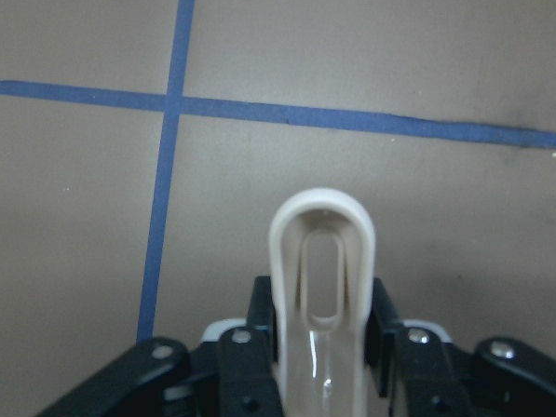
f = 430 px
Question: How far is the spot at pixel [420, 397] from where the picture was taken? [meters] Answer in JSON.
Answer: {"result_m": 0.084}

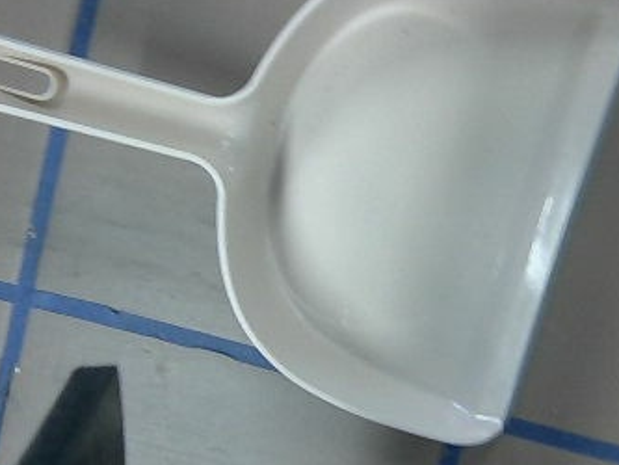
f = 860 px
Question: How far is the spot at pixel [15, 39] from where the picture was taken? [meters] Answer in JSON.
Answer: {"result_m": 0.441}

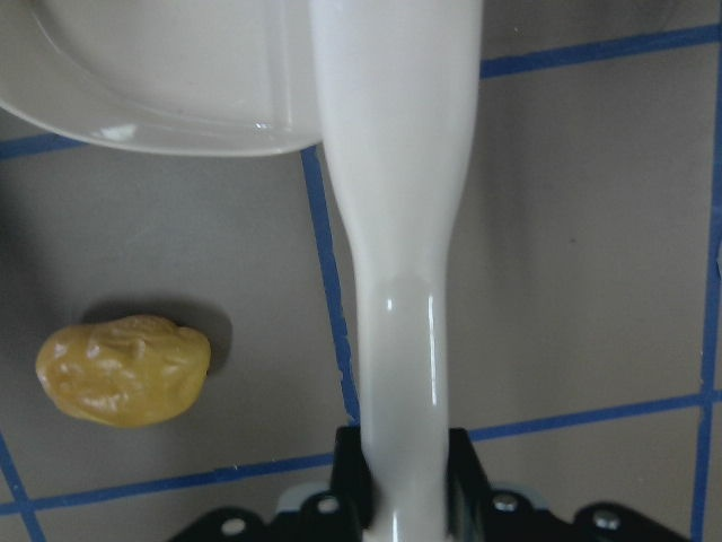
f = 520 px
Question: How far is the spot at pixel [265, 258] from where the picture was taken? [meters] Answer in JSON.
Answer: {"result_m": 0.321}

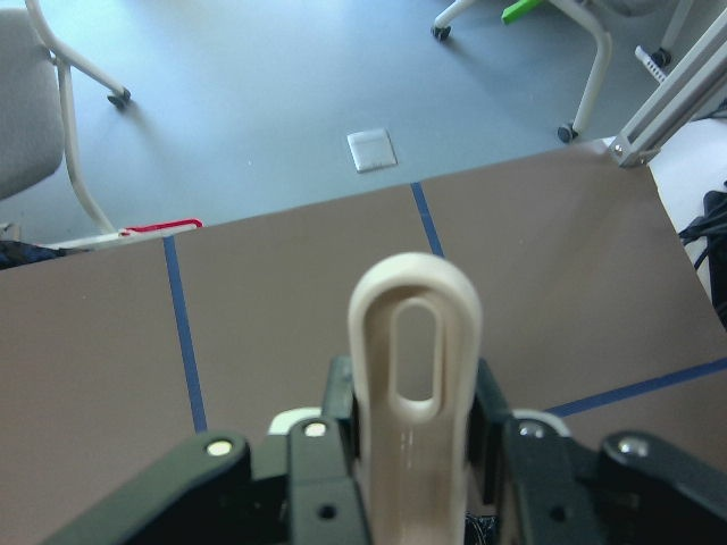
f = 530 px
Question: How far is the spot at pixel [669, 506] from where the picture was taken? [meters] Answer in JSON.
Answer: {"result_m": 0.094}

